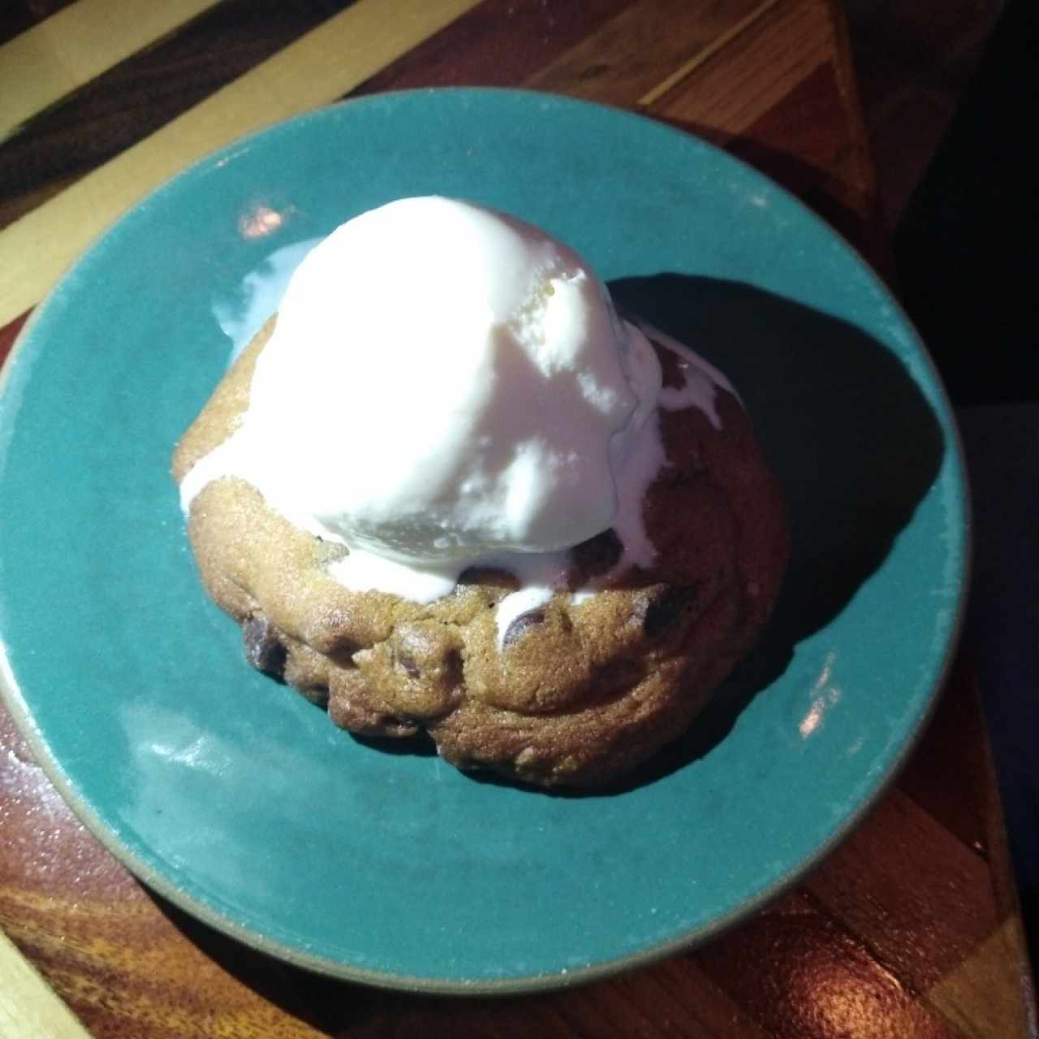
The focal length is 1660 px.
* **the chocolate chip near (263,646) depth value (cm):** 30.2
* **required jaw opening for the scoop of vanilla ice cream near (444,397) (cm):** 7.7
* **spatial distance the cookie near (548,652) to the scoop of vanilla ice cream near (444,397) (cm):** 5.6
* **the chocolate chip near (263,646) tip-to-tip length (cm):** 1.2
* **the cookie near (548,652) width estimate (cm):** 9.8
